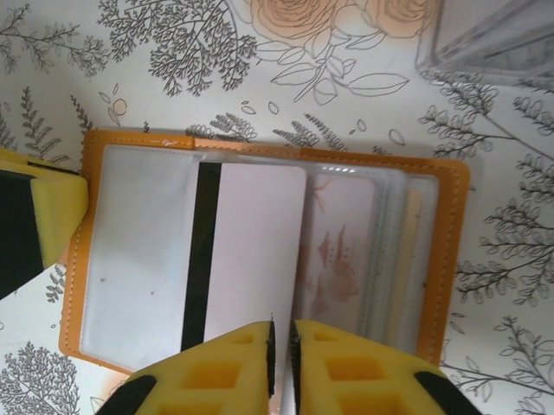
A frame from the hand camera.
camera-to-point at (484, 264) distance (cm): 11.4
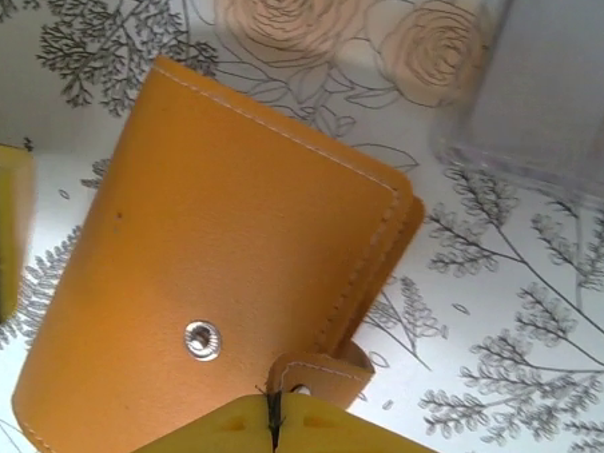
camera-to-point at (461, 279) distance (cm): 14.7
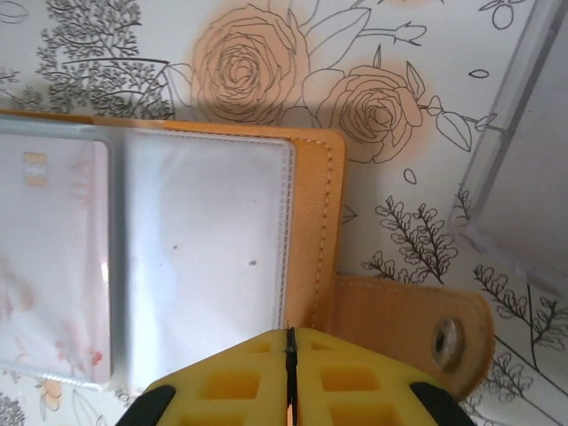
camera-to-point at (151, 290) distance (cm): 11.5
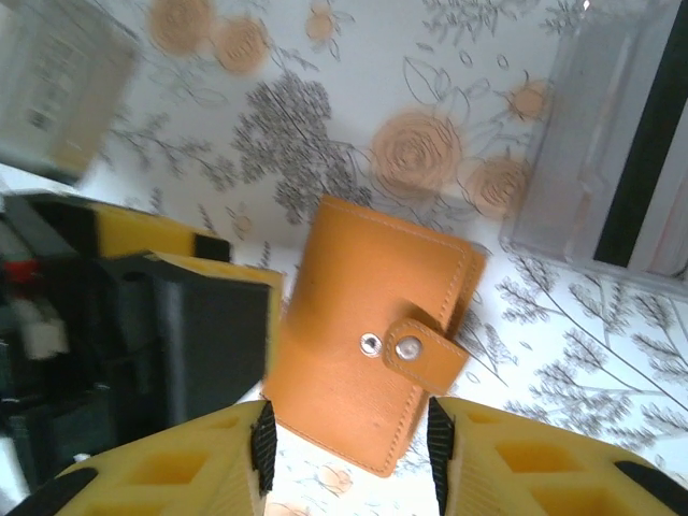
camera-to-point at (563, 348) distance (cm): 17.8
